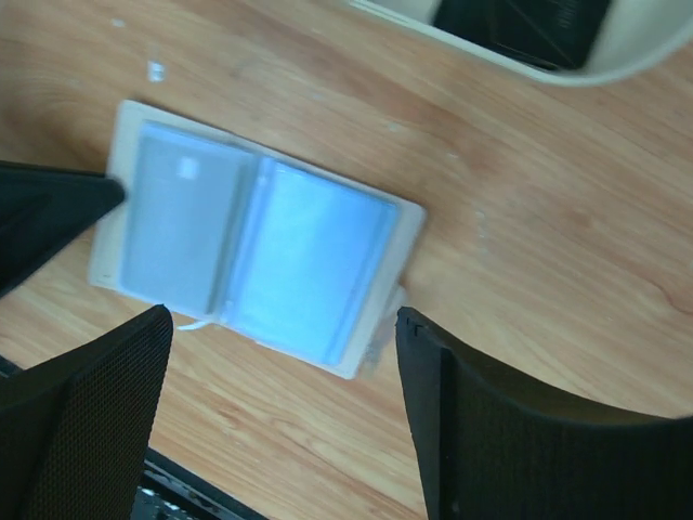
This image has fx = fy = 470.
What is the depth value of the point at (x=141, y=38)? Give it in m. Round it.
0.22 m
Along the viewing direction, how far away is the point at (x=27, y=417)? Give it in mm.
67 mm
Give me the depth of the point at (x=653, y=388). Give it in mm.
238 mm
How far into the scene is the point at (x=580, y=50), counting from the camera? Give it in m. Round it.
0.19 m
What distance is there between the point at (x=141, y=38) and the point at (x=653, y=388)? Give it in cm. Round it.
30 cm
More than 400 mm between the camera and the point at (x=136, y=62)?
No
